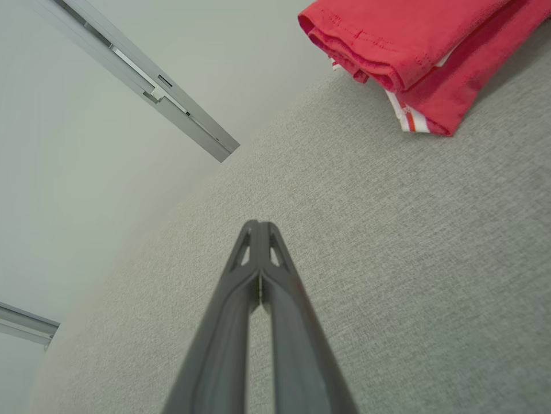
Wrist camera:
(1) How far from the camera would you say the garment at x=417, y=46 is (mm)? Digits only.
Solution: 173
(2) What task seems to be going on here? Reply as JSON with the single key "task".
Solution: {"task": "handling or folding fabric with a gripper"}
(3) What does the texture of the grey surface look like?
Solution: Finely speckled, like woven fabric
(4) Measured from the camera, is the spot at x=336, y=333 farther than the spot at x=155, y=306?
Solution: No
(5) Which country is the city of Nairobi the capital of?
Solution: Nairobi is the capital of Kenya.
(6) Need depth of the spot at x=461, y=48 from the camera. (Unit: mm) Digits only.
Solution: 175
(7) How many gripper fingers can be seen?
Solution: Two fingers
